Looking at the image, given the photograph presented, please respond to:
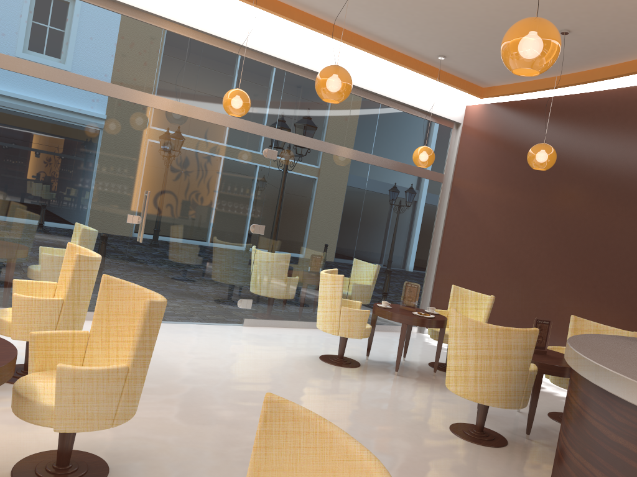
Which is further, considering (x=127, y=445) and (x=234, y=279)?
(x=234, y=279)

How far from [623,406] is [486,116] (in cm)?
678

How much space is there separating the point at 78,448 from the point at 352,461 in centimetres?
243

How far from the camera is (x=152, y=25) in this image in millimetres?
6196

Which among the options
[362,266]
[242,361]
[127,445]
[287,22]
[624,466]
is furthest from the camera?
[362,266]

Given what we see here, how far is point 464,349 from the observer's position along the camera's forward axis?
440 centimetres

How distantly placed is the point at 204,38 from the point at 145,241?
250 cm

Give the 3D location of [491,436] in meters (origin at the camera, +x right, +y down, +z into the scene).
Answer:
(1.44, 1.65, 4.60)

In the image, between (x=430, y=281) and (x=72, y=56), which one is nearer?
(x=72, y=56)

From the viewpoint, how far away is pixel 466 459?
405 centimetres

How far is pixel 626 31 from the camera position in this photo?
18.6ft

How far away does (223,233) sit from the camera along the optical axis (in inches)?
275

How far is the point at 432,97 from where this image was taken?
854 cm

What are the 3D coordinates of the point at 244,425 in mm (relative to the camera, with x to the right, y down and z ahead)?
(-531, 1351, 3973)

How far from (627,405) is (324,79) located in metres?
2.98

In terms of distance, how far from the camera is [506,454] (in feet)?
14.1

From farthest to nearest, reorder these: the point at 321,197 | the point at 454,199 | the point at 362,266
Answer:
the point at 454,199 > the point at 362,266 > the point at 321,197

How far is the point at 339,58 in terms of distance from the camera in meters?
7.51

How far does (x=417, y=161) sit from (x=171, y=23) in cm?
349

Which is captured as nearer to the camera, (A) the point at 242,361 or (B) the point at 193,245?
(A) the point at 242,361

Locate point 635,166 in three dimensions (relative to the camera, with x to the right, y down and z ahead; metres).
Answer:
(3.73, -0.85, 6.49)

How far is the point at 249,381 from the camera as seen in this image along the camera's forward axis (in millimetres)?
5007

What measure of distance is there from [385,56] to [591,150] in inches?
115
